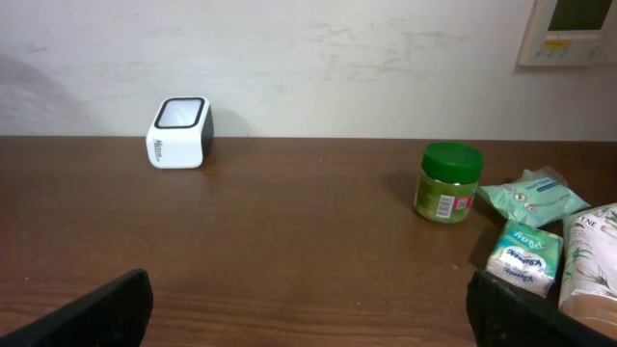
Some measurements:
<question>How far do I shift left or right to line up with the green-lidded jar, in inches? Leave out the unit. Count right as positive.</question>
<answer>6.5</answer>
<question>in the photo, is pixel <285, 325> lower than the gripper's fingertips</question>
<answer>Yes.</answer>
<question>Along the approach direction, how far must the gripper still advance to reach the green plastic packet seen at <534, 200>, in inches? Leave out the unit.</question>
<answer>9.8</answer>
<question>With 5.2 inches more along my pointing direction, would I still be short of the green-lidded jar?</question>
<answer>Yes.</answer>
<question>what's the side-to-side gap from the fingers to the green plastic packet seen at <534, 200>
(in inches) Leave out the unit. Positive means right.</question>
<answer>10.6</answer>
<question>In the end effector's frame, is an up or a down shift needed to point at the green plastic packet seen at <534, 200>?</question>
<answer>down</answer>
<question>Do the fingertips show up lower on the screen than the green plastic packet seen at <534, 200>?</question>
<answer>Yes.</answer>
